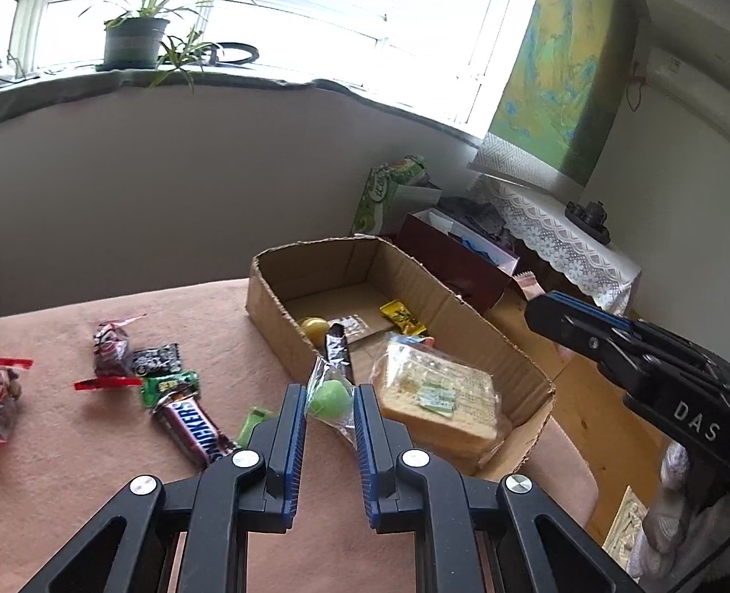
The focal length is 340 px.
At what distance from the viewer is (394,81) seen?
1587 millimetres

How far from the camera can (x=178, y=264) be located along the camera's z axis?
2.396 feet

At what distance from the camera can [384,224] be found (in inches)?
36.32

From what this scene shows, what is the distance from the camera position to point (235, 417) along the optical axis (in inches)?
8.80

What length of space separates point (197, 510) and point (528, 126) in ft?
4.875

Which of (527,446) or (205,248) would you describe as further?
(205,248)

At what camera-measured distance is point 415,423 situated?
0.230 meters

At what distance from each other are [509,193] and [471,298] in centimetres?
55.2

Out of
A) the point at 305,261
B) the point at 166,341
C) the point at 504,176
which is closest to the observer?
the point at 166,341

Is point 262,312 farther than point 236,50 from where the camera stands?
No

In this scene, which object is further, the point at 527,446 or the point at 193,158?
the point at 193,158

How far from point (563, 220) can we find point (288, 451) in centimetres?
128.8

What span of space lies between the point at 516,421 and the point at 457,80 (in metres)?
2.184

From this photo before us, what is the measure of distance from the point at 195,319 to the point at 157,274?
0.553 metres

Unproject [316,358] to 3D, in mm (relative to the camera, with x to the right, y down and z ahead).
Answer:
(-32, 40, 217)

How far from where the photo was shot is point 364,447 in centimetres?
8.6

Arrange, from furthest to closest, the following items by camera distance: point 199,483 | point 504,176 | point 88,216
point 504,176 > point 88,216 > point 199,483

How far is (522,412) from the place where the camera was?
0.951 ft

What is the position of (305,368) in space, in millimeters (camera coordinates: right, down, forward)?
(-43, 52, 239)

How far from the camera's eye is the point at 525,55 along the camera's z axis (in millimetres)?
863

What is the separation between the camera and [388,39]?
53.92 inches

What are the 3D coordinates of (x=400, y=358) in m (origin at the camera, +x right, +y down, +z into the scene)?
(0.029, 0.049, 0.266)

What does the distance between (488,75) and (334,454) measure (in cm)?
234.4
